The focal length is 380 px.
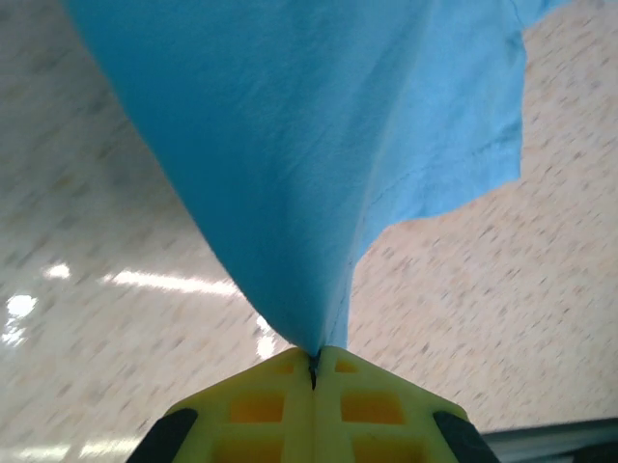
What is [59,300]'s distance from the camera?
12.1 centimetres

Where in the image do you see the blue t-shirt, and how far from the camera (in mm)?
[309,164], 134 mm

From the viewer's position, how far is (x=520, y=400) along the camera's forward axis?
266mm

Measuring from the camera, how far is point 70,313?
12.3cm

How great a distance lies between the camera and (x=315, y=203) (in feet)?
0.447

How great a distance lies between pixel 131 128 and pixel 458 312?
0.182 metres

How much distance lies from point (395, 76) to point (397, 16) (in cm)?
2.0

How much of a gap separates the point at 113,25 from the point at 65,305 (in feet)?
0.287

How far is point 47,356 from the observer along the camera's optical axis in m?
0.124

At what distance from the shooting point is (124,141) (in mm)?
115

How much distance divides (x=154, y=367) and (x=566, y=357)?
0.285m

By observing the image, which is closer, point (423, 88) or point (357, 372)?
point (357, 372)

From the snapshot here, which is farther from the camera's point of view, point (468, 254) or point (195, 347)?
point (468, 254)

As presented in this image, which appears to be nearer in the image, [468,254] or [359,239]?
[359,239]

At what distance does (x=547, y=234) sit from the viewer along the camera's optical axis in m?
0.220

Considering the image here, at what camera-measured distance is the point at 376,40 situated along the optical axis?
13.3 cm

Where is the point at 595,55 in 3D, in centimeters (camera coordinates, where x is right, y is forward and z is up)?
(14.6, 19.0, 9.0)

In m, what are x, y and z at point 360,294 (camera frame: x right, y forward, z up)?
(0.024, 0.173, -0.029)
